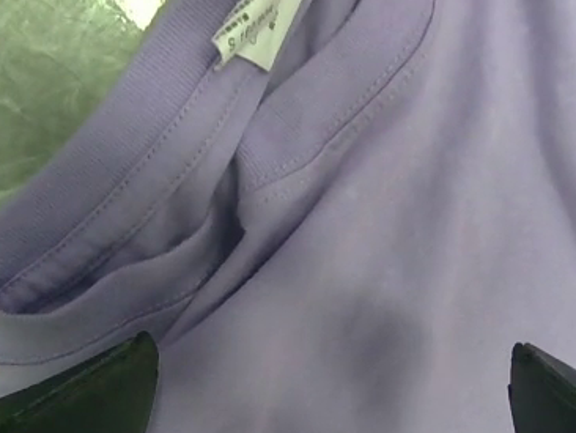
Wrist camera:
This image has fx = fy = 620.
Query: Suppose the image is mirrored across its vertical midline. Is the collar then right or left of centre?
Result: right
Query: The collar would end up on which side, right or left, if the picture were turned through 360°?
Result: left
